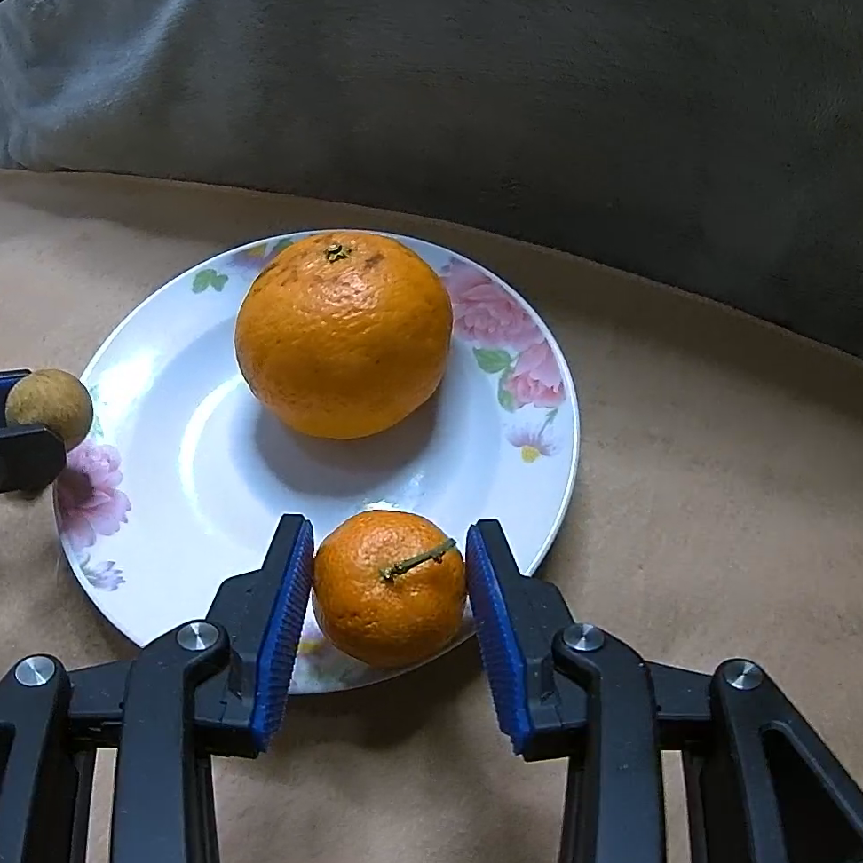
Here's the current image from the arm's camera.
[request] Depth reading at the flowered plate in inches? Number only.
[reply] 7.4
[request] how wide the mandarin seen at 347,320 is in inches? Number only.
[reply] 2.6
